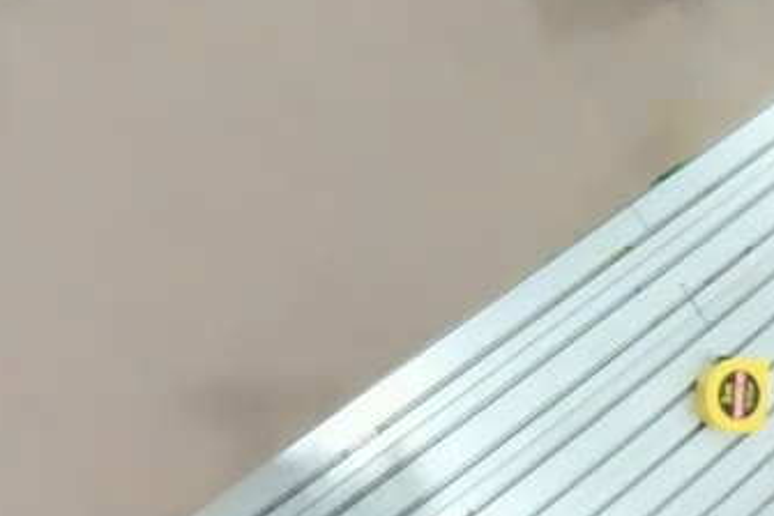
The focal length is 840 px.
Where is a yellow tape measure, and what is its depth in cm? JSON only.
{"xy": [733, 392], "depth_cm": 64.2}
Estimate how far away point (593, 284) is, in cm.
63.5
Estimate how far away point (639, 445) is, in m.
0.639
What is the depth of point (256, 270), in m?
0.443
